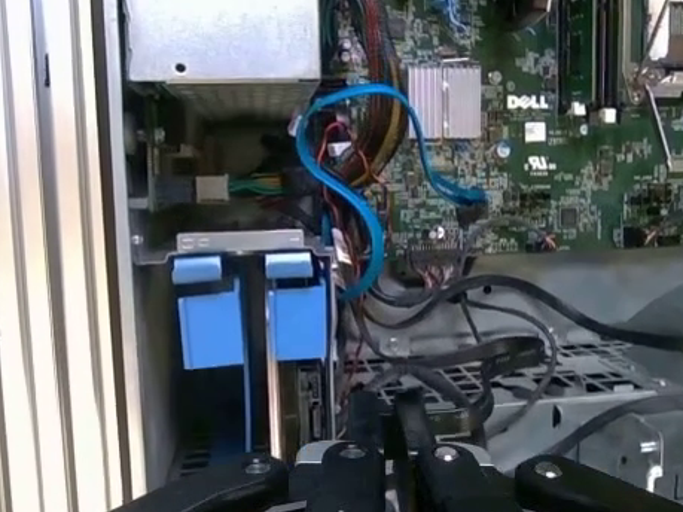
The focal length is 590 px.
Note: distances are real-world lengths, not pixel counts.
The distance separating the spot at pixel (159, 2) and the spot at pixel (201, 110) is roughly 8 cm.
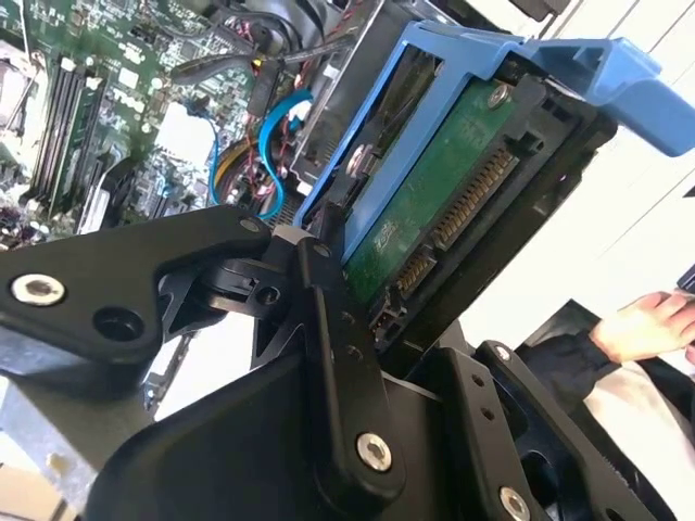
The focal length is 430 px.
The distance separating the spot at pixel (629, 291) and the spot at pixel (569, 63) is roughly 64 cm.
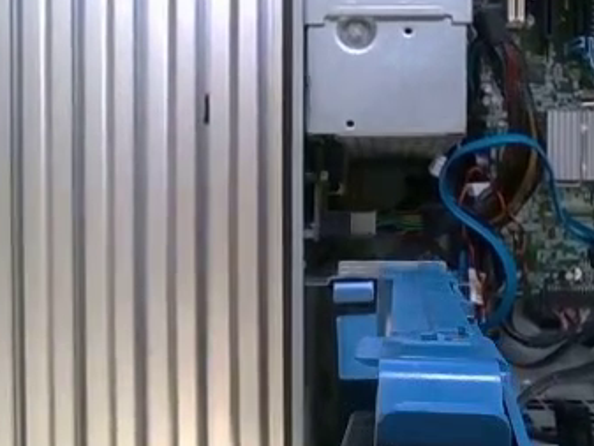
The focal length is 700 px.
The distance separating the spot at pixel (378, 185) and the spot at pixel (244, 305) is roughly 11 cm.
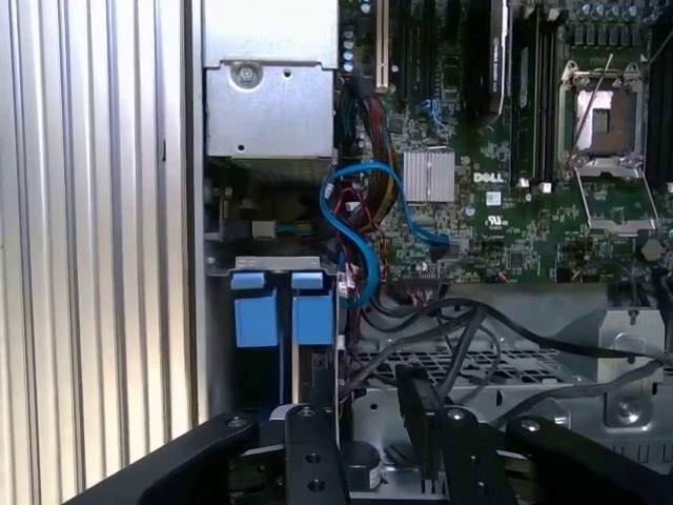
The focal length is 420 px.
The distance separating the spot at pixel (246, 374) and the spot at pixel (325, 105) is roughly 21 cm.
